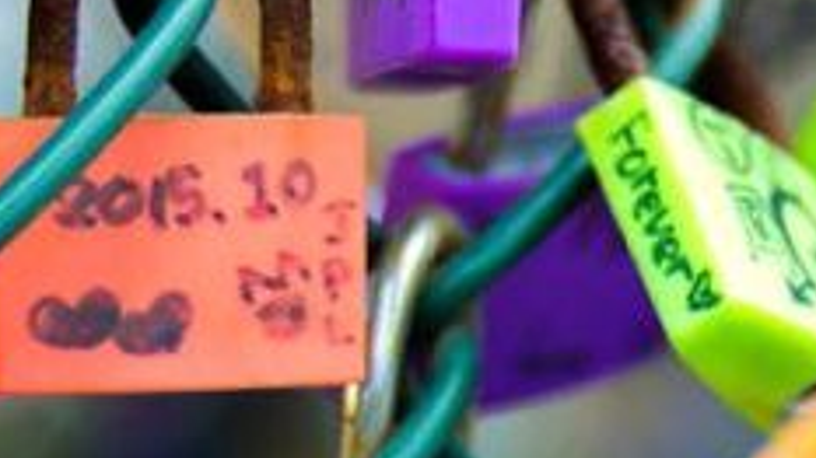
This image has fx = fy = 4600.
How far apart, point to point, are the orange padlock located at x=176, y=201 and the purple padlock located at x=551, y=281?
(a) 7 centimetres (b) 4 centimetres

(a)

Find the distance between the green padlock located at x=747, y=246 and the camera.
(a) 22 centimetres (b) 43 centimetres

(b)

How far away does the orange padlock located at x=176, y=201 sit from the point where this was shot?
(a) 60 centimetres (b) 42 centimetres

(b)

Not the pixel distance, the real one: how far is the spot at x=772, y=26 from the green padlock located at x=747, y=246?
(a) 28 centimetres (b) 16 centimetres (c) 9 centimetres (d) 5 centimetres

(b)

How far does the camera sit from the purple padlock located at x=551, y=281?
(a) 48 centimetres (b) 80 centimetres

(a)

What's the camera depth reading for the spot at x=141, y=40?
(a) 60 centimetres (b) 42 centimetres

(b)

Give the depth of the spot at x=611, y=29 relative to the camera.
(a) 47 centimetres (b) 86 centimetres (c) 160 centimetres (d) 296 centimetres

(a)

Tell me the distance between the spot at x=141, y=40 and the spot at x=726, y=71.
(a) 5 centimetres (b) 3 centimetres (c) 8 centimetres (d) 2 centimetres

(c)

